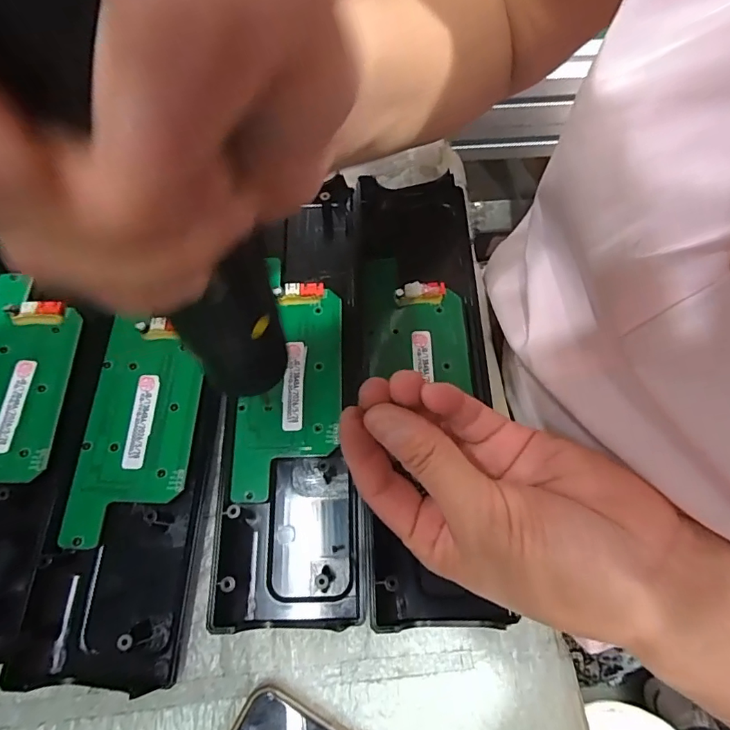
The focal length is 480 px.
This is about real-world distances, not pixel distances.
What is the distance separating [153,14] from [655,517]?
0.188 meters

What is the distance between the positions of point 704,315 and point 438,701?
0.193 meters

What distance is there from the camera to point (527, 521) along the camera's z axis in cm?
15.2

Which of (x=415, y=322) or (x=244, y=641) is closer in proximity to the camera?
(x=244, y=641)

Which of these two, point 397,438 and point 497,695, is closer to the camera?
point 397,438

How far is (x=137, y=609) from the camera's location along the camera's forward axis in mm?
222

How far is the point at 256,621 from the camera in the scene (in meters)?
0.218

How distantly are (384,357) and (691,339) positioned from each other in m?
0.151

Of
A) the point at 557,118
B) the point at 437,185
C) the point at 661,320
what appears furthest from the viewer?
the point at 557,118

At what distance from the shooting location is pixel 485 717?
0.210m

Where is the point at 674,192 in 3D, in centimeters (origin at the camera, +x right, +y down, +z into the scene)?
(8.1, -4.5, 12.5)

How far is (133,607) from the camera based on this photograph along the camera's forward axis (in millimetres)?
222

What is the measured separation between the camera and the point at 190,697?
0.698 ft

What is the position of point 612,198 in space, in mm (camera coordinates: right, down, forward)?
(74, -50, 142)

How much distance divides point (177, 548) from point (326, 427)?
92 millimetres

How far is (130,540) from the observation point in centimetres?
23.2

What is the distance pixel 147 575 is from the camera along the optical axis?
0.746 ft

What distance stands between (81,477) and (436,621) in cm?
18.3

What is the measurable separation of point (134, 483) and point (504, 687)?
0.198 m

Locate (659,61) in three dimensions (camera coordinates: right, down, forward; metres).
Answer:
(0.079, -0.081, 0.127)

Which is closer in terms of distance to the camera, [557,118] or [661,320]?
[661,320]

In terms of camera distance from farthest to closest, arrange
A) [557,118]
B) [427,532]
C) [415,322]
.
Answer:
[557,118] → [415,322] → [427,532]

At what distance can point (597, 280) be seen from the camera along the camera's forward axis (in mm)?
154
